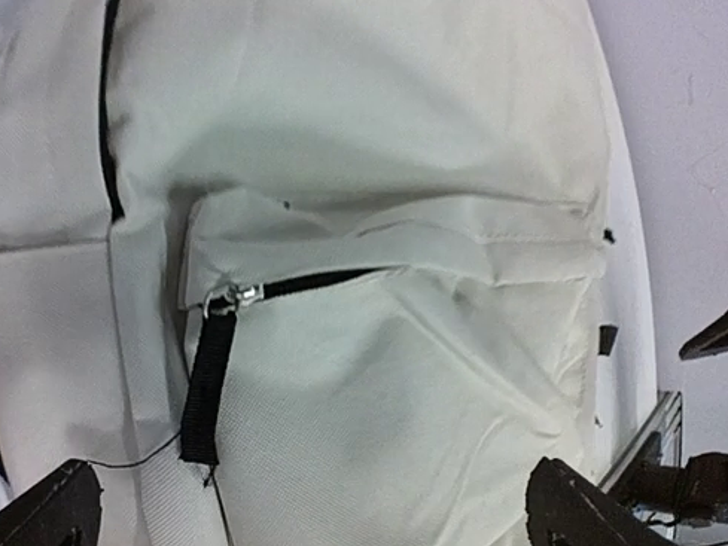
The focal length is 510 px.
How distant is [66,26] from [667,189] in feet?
2.392

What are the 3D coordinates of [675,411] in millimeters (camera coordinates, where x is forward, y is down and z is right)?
(680, 223, 490)

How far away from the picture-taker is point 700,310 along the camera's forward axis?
0.630m

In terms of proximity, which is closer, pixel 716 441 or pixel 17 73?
pixel 17 73

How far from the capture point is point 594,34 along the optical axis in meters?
0.621

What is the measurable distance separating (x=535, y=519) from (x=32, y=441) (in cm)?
20.1

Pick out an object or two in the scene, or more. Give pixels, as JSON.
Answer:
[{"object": "bag", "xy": [362, 185]}]

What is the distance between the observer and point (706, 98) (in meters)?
0.562

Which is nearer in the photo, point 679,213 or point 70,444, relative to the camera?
point 70,444

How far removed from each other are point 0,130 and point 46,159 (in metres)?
0.027

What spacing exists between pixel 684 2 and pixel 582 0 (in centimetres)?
15.3

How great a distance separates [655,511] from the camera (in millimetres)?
527

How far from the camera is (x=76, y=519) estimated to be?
0.080 metres

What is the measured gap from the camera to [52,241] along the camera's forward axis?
19.4 cm

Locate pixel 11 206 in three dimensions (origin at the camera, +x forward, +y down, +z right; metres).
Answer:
(0.182, -0.027, -0.153)

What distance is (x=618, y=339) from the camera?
56.5cm

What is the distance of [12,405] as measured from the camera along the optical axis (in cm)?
17.8
